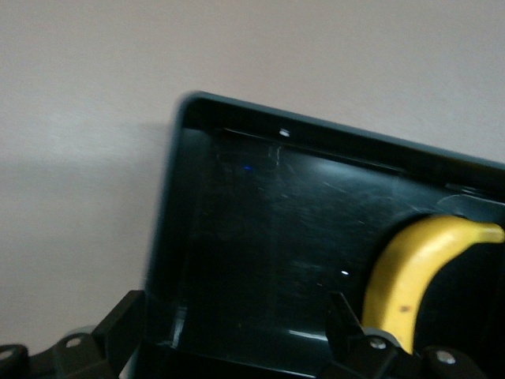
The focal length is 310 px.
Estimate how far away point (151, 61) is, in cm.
26.9
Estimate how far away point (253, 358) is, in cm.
29.9
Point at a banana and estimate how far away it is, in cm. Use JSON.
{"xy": [420, 250], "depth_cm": 25.1}
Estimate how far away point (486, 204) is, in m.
0.28
